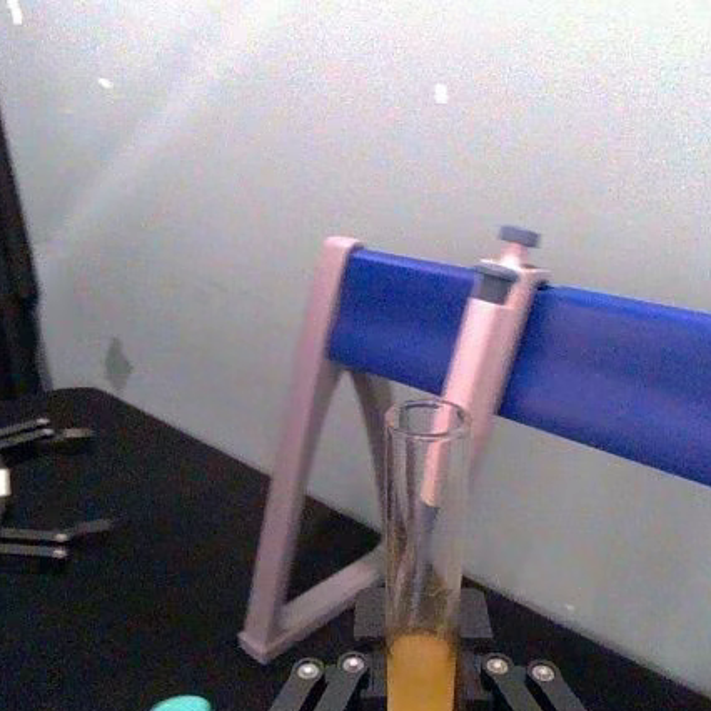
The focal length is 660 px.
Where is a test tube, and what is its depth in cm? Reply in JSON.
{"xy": [424, 499], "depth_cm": 12.3}
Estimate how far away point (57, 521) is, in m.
0.58
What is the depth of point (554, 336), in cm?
30.7
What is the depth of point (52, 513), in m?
0.59
